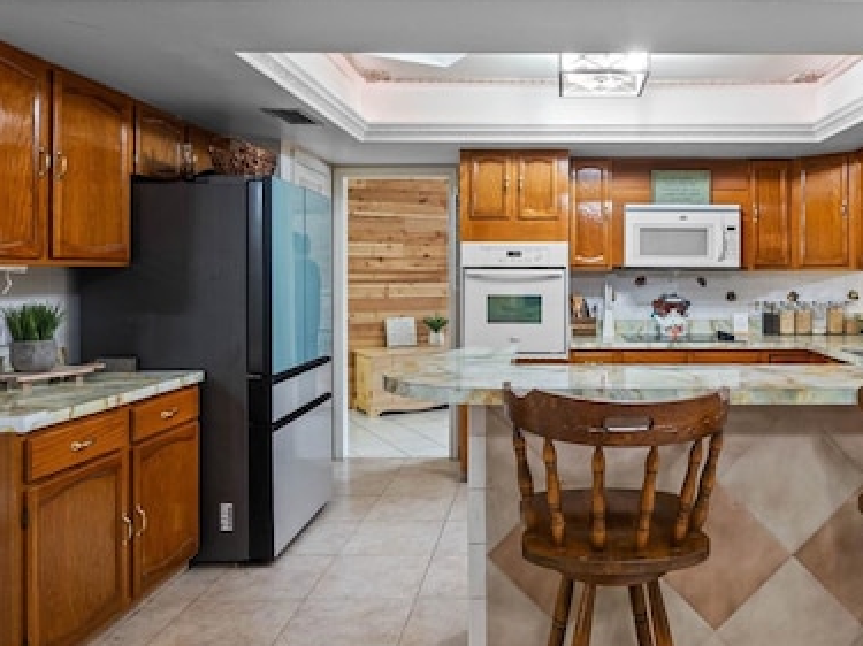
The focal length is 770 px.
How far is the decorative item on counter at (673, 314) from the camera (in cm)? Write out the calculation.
Edge pixels: (670, 292), (670, 341)
Actual span ≈ 32.0 cm
Span in pixels = 341 - 292 = 49 px
Depth = focal length × actual span / span in pixels = 770 × 32.0 / 49 = 502.9 cm
